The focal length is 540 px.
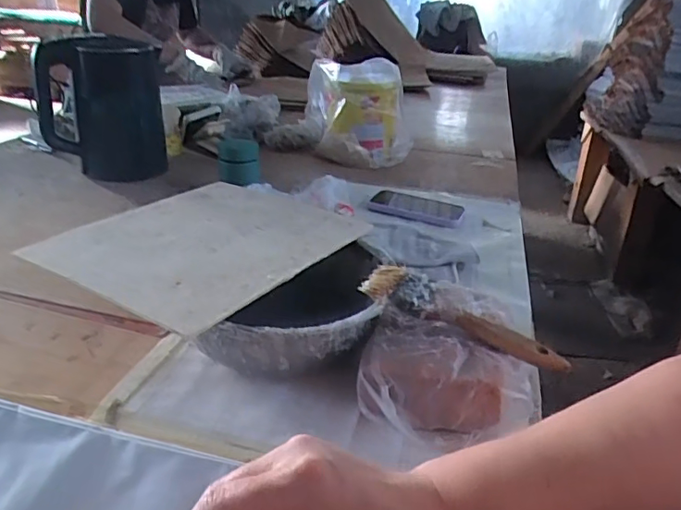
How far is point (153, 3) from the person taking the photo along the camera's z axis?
1.879m

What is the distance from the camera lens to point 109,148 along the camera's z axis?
3.239ft

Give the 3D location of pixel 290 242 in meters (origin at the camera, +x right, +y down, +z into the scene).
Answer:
(-0.051, -0.013, 0.556)

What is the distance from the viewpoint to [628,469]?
0.886 ft

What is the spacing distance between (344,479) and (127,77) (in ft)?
2.948

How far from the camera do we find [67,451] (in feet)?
1.210

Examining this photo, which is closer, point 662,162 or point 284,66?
point 662,162

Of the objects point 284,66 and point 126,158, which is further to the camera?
point 284,66

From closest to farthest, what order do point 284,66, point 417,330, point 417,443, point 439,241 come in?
1. point 417,443
2. point 417,330
3. point 439,241
4. point 284,66

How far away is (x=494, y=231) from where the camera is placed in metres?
0.828

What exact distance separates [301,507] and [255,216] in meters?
0.431

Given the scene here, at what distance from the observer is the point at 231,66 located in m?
2.291

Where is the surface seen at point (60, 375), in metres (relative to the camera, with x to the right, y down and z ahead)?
(-0.248, 0.107, 0.477)

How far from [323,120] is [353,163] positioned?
139 millimetres

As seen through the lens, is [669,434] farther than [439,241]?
No

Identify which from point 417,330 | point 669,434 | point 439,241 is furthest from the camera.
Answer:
point 439,241

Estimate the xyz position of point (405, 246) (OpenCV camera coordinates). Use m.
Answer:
(0.085, -0.012, 0.705)

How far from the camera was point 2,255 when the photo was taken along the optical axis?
27.40 inches

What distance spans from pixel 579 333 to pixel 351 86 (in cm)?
130.5

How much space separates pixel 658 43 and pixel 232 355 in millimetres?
2025

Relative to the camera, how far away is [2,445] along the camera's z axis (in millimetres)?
367

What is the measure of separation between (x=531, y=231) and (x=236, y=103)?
69.54 inches

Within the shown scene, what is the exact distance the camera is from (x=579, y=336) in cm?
186.8
